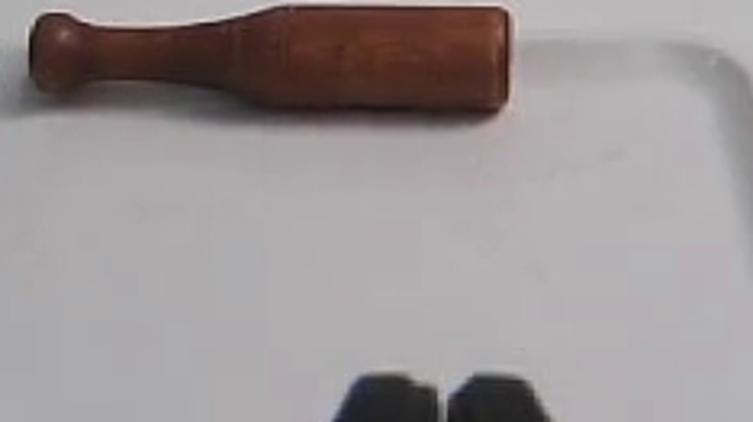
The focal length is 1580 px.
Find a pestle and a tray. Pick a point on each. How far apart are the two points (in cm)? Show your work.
Pestle: pixel (271, 56), depth ≈ 48.8 cm
Tray: pixel (291, 288), depth ≈ 42.1 cm
Offset in the image plane ≈ 6.6 cm
Depth offset = 48.8 − 42.1 = 6.7 cm
Total distance = √(offset in the image plane² + depth offset²) = √(6.6² + 6.7²) = 9.4 cm
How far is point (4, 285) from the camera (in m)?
0.424
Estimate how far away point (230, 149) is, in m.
0.477
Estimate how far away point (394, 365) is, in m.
0.396
